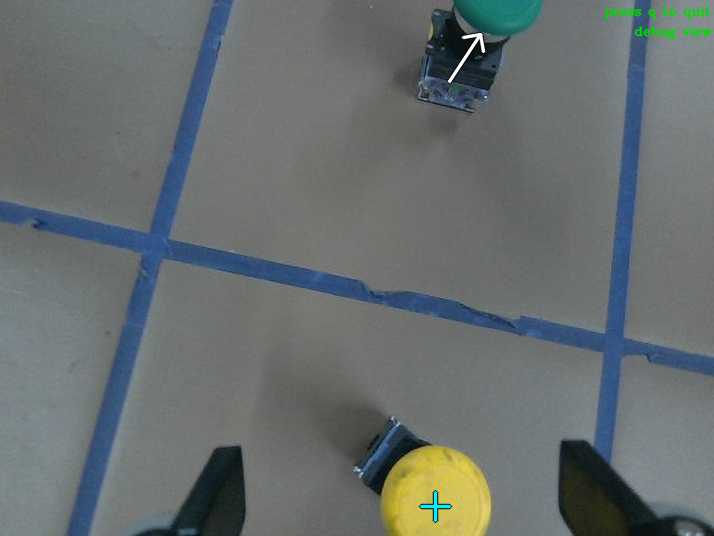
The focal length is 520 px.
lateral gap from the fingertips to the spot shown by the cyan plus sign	1.5 cm to the right
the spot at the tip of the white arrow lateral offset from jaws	3.9 cm to the right
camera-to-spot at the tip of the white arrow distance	21.8 cm
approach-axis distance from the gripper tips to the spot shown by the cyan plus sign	2.2 cm
